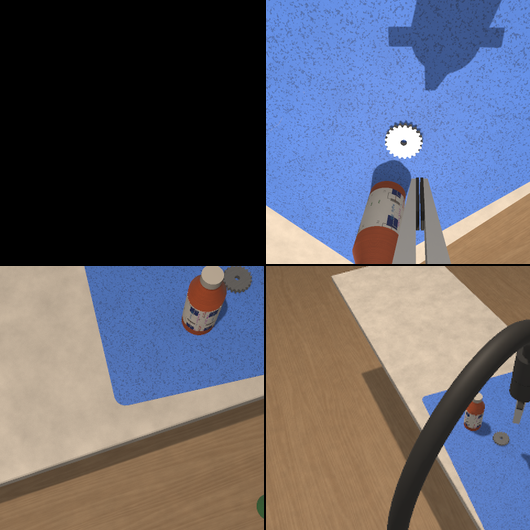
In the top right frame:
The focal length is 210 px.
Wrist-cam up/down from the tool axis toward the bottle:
Down
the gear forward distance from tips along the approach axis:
11.5cm
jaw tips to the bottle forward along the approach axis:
4.2cm
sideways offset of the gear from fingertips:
Left by 1.4cm
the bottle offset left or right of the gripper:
Left by 4.3cm
